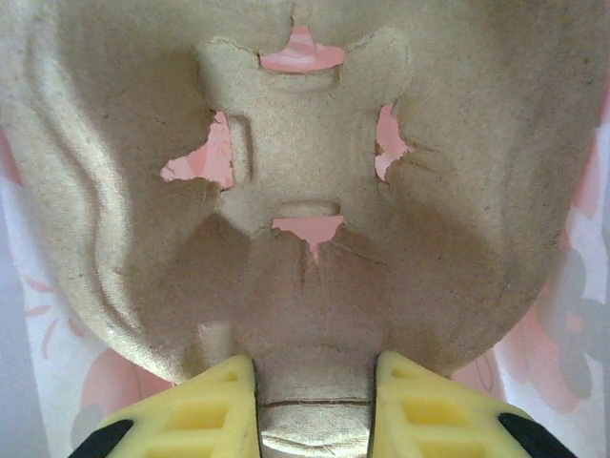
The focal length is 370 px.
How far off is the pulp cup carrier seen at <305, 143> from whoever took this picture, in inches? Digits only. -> 4.0
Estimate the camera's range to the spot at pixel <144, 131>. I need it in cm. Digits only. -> 8.0
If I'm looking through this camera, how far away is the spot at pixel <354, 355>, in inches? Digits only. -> 3.4
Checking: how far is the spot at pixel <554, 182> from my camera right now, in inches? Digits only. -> 2.9
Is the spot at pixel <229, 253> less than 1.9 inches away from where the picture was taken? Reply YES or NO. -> NO
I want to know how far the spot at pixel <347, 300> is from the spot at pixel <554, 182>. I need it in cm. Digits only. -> 5.4
